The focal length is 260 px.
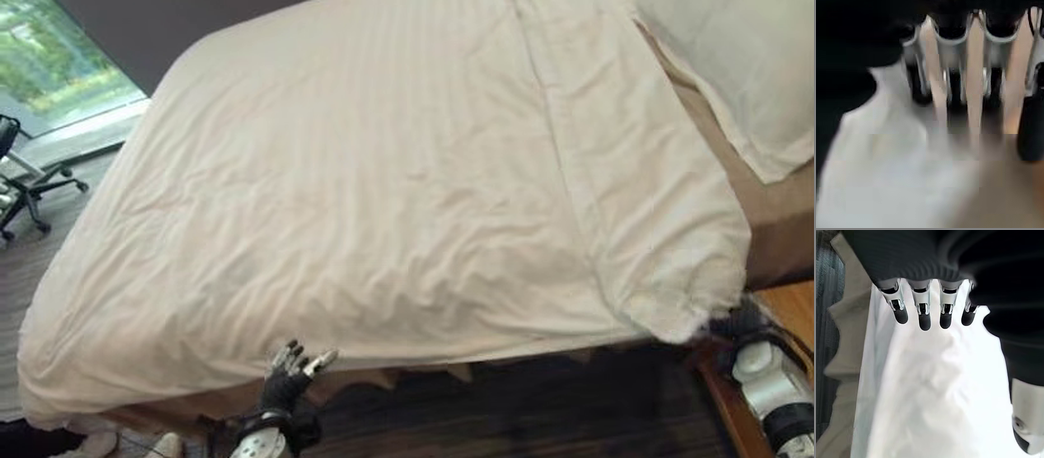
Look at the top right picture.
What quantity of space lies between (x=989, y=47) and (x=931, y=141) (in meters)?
0.075

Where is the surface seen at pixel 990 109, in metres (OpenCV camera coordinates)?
(0.037, -0.003, 0.158)

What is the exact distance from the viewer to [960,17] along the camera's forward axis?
11.3 cm

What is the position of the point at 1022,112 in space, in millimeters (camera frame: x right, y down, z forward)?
(45, -1, 123)

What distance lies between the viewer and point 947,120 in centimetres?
16.5

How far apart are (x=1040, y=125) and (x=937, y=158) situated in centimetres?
8.3

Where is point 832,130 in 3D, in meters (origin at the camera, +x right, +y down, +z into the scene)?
(-0.025, 0.004, 0.072)

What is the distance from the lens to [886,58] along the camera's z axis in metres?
0.065

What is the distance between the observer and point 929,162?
183 mm

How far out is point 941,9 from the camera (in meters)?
0.100

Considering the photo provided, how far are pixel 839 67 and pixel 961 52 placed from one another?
3.31 inches

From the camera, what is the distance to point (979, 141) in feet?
0.584

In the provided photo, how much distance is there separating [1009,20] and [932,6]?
61 millimetres

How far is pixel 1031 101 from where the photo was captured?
0.391 feet

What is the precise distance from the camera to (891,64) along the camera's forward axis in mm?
69

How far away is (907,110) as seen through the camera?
17.7 cm
